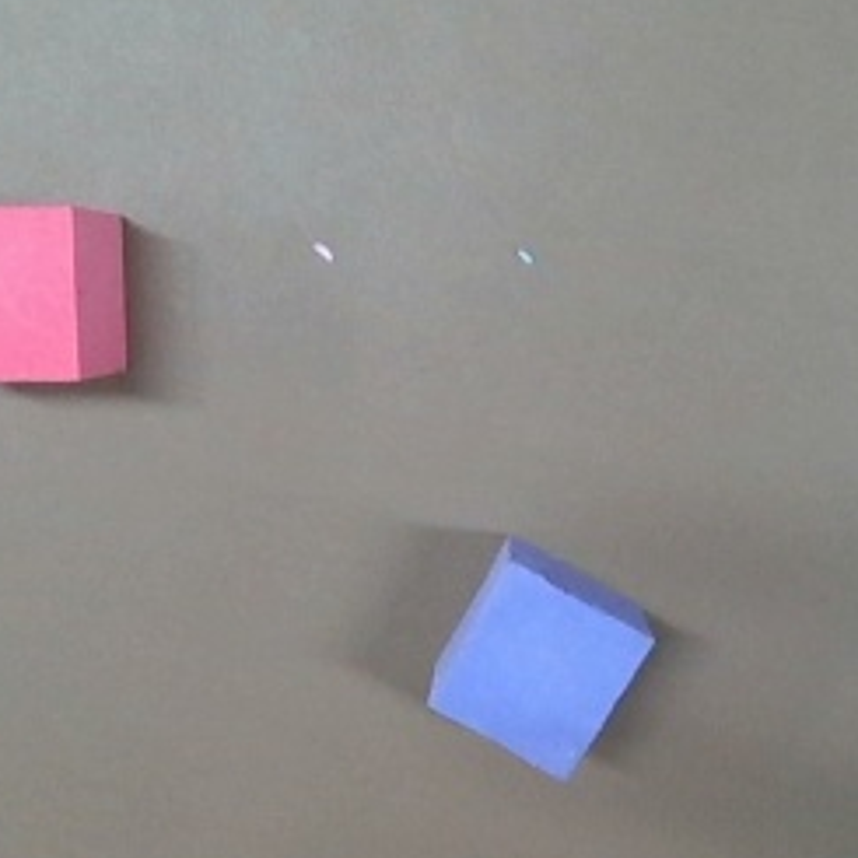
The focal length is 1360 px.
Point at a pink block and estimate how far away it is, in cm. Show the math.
Pixel: (12, 285)
Endpoints: (15, 208), (15, 379)
Span in the image = 379 − 208 = 171 px
Real span ≈ 5.8 cm
Depth = focal length × real span ÷ span in the image = 1360 × 5.8 ÷ 171 = 46.1 cm
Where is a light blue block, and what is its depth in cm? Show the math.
Pixel: (548, 646)
Endpoints: (467, 617), (615, 702)
Span in the image = √((615 − 467)² + (702 − 617)²) = 171 px
Real span ≈ 6.1 cm
Depth = focal length × real span ÷ span in the image = 1360 × 6.1 ÷ 171 = 48.5 cm
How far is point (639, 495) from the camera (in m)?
0.529
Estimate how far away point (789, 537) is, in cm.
53.0
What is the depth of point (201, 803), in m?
0.563
